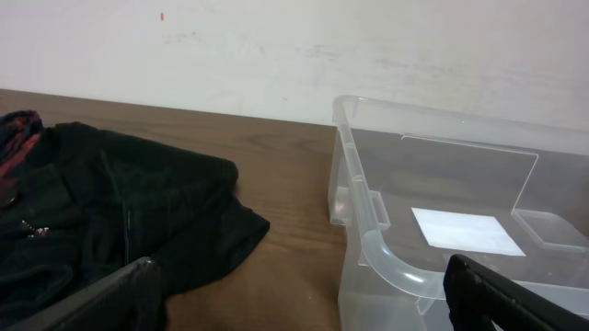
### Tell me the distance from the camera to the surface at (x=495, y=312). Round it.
Roughly 7 cm.

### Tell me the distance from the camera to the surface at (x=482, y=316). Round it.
Roughly 8 cm.

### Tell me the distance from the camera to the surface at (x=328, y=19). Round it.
Roughly 52 cm.

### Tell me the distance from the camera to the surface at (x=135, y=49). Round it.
Roughly 53 cm.

